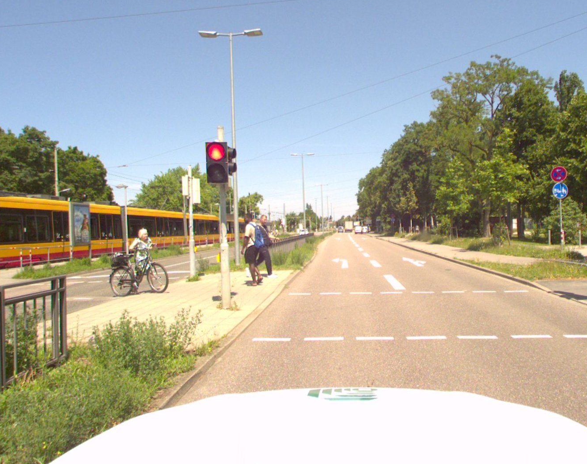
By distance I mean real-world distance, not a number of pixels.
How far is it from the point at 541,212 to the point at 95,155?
7277 centimetres

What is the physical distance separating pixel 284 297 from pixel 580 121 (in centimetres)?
2728

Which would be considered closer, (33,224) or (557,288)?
(557,288)

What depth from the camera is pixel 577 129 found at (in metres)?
27.0

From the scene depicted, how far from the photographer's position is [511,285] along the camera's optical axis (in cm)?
1007

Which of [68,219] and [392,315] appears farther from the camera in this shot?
[68,219]

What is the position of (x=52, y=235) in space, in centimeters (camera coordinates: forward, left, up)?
(2277, 1181, -19)

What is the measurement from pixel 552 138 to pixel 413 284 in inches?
1016

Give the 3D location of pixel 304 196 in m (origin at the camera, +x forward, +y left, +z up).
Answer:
(42.04, -1.33, 3.47)

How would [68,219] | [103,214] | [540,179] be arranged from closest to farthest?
[68,219]
[103,214]
[540,179]

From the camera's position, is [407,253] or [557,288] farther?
[407,253]

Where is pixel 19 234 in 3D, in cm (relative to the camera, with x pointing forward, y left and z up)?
(2072, 1213, -11)

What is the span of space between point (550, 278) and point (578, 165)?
19706 millimetres

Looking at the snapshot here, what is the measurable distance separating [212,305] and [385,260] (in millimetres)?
11601

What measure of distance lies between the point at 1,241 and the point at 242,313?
16939 millimetres

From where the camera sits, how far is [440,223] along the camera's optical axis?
57.7m

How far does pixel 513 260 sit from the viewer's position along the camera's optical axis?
50.5ft

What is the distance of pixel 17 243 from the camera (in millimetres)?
20490

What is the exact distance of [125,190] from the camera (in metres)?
24.8

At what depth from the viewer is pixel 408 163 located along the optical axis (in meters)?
61.4

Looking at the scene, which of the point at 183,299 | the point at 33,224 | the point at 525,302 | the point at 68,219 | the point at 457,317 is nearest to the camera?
the point at 457,317

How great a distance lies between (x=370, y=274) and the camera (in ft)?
44.5

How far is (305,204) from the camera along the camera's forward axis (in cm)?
4189
